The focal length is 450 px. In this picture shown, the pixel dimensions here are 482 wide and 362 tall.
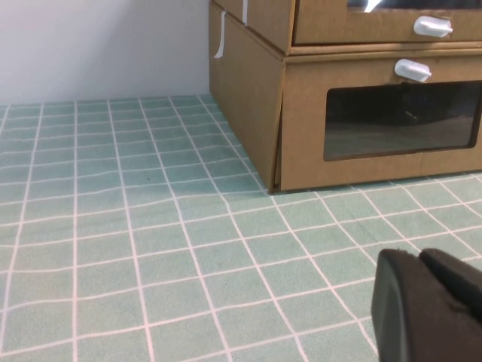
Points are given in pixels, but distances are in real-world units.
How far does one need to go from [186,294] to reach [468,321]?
274 millimetres

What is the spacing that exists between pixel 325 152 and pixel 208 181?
12.5 cm

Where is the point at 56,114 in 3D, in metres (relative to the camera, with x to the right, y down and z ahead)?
(-0.247, -0.100, 0.633)

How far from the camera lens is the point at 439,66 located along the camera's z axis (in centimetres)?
44.4

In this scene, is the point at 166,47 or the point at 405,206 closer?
the point at 405,206

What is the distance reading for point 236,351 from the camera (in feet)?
0.970

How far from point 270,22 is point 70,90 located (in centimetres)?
37.2

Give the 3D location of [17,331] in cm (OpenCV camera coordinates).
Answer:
(-14.5, 9.6, 30.5)

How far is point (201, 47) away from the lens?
0.705 meters

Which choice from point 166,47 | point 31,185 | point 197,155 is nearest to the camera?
point 31,185

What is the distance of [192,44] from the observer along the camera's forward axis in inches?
27.54

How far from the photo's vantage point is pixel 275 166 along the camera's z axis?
1.499 ft

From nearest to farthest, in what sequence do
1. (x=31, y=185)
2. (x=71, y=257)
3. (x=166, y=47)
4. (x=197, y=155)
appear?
(x=71, y=257) < (x=31, y=185) < (x=197, y=155) < (x=166, y=47)

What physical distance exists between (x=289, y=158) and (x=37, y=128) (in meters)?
0.342

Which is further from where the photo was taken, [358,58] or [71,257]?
[358,58]

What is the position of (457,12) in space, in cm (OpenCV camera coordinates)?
(20.3, -16.1, 42.2)

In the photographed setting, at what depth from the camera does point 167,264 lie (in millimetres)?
368

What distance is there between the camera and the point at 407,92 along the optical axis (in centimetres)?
45.3

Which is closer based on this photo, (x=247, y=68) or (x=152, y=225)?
(x=152, y=225)

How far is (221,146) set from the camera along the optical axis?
56.2 centimetres

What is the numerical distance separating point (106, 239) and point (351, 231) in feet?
0.713

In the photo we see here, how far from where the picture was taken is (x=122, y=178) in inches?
19.13

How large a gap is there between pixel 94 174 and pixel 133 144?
83 millimetres
